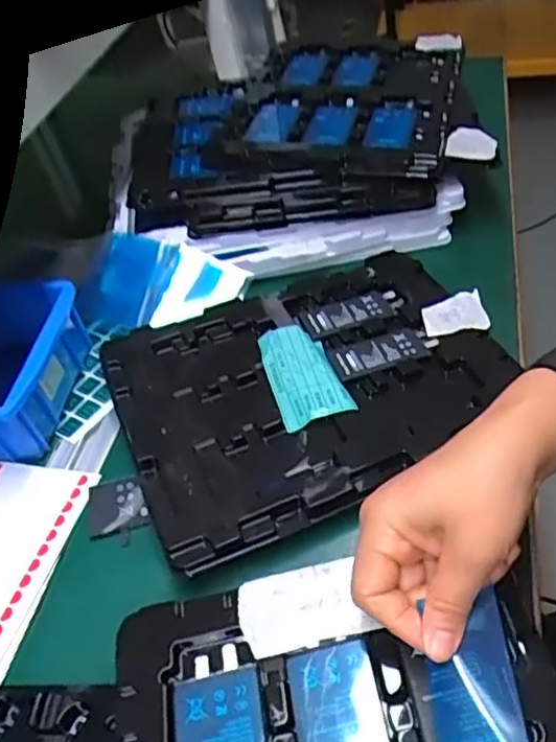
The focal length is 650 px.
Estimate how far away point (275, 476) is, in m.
0.475
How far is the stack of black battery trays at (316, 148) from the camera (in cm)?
65.9
